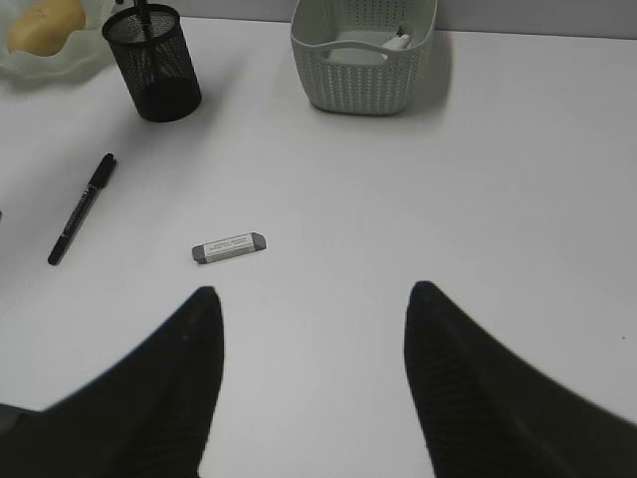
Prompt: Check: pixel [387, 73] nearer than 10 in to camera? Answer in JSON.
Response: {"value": false}

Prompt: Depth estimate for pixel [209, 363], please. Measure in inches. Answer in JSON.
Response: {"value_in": 4.2}

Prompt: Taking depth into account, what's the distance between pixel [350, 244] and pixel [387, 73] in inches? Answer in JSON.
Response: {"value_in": 7.1}

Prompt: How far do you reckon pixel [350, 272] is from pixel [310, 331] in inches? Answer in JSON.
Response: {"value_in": 2.5}

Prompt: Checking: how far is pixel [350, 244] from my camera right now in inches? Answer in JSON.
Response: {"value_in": 17.2}

